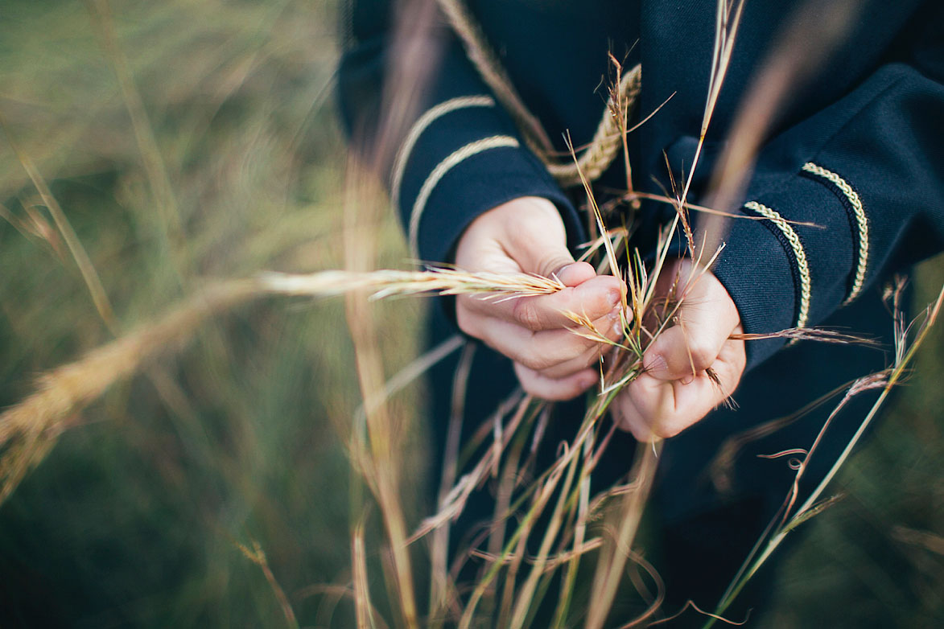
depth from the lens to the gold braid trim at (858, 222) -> The gold braid trim at (858, 222) sits about 30.4 cm away.
